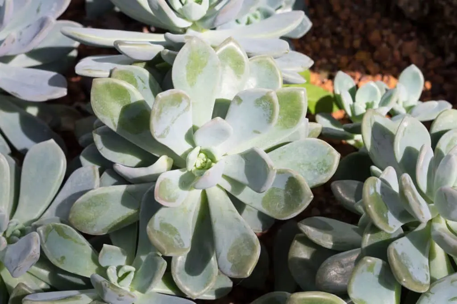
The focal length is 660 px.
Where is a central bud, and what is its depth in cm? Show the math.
Pixel: (200, 160)
Endpoints: (187, 168), (213, 152)
Size in the image = √((213 - 187)² + (168 - 152)²) = 31 px
True size ≈ 1.6 cm
Distance = focal length × true size / size in the image = 660 × 1.6 / 31 = 34.1 cm
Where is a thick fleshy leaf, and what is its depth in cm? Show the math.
Pixel: (108, 36)
Endpoints: (61, 32), (163, 38)
Size in the image = √((163 - 61)² + (38 - 32)²) = 102 px
True size ≈ 5.8 cm
Distance = focal length × true size / size in the image = 660 × 5.8 / 102 = 37.5 cm
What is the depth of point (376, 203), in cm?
32.0
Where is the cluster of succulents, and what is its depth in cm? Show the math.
Pixel: (378, 102)
Endpoints: (316, 117), (447, 102)
Size in the image = √((447 - 316)² + (117 - 102)²) = 132 px
True size ≈ 9.5 cm
Distance = focal length × true size / size in the image = 660 × 9.5 / 132 = 47.5 cm
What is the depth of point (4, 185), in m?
0.372
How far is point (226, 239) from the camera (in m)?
0.334
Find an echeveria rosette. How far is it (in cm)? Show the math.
Pixel: (208, 160)
Endpoints: (151, 241), (276, 69)
Size in the image = √((276 - 151)² + (241 - 69)²) = 213 px
True size ≈ 11.0 cm
Distance = focal length × true size / size in the image = 660 × 11.0 / 213 = 34.1 cm
